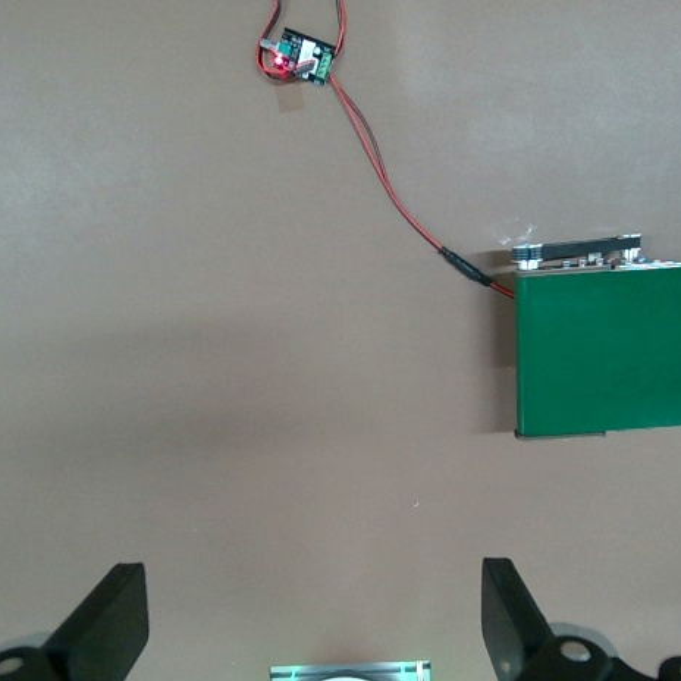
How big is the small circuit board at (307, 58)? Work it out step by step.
Physical size: about 4.9 cm
Opposite edges: (278, 47), (330, 67)
Size in the image = sqrt((330 - 278)^2 + (67 - 47)^2) = 56 px
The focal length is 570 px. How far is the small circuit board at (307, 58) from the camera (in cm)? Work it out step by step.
Distance from the camera = focal length * physical size / size in the image = 570 * 4.9 / 56 = 49.9 cm
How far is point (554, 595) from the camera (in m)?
0.651
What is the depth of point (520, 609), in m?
0.120
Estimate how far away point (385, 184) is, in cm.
54.2
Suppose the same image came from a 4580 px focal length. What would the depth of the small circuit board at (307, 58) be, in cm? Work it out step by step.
Distance from the camera = focal length * physical size / size in the image = 4580 * 4.9 / 56 = 400.8 cm
